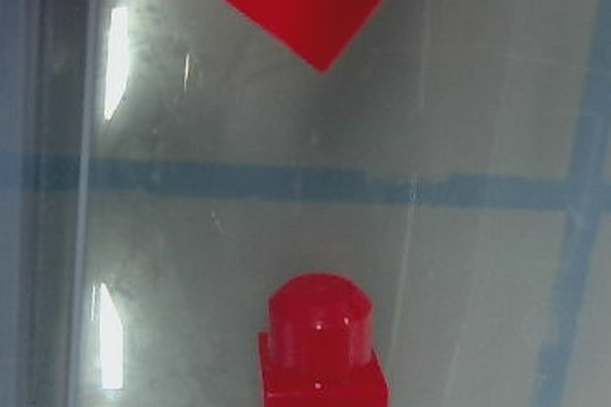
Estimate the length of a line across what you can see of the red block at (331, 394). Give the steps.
Real size ≈ 3.0 cm
Opposite edges: (264, 397), (387, 393)
Apparent size = √((387 − 264)² + (397 − 393)²) = 123 px
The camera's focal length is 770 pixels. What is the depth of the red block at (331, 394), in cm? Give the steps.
Depth = focal length × real size / apparent size = 770 × 3.0 / 123 = 18.8 cm
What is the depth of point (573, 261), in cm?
22.3
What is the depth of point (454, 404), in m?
0.234
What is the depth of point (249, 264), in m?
0.216
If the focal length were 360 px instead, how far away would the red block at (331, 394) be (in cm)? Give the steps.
Depth = focal length × real size / apparent size = 360 × 3.0 / 123 = 8.8 cm
